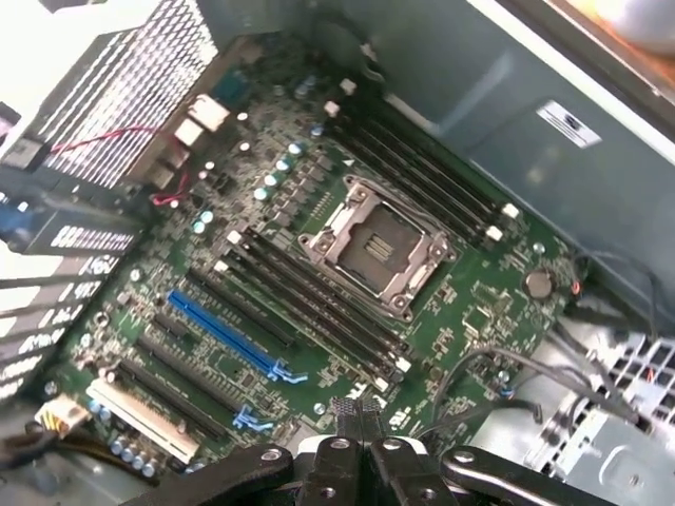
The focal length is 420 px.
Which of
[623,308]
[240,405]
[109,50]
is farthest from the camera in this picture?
[623,308]

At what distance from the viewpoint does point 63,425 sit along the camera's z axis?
0.905 ft

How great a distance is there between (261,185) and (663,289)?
0.298 m

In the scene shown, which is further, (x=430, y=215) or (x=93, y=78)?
(x=430, y=215)

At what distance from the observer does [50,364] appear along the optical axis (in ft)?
0.984

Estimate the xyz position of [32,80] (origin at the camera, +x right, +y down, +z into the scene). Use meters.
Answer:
(-0.115, -0.067, 0.155)

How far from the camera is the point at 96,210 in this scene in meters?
0.241

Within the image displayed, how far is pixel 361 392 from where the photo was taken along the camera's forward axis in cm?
31.3

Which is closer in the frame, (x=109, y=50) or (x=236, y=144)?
(x=109, y=50)

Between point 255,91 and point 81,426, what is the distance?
0.912 feet

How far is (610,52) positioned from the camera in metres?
0.170

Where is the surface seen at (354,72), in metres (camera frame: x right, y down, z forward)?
(0.014, -0.137, 0.306)

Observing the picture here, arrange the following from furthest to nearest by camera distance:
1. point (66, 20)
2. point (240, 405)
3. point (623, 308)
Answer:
point (623, 308), point (240, 405), point (66, 20)

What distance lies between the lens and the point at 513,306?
320 millimetres

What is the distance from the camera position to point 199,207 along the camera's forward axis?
290mm

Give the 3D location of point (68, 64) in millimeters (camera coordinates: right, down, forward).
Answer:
(-102, -73, 156)

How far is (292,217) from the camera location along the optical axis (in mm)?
311

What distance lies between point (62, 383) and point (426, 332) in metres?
0.271

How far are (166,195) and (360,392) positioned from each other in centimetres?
20.4

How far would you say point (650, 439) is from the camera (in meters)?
0.239

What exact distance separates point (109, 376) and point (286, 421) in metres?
0.130

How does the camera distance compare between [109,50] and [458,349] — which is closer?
[109,50]

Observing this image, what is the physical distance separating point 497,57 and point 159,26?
0.169 metres
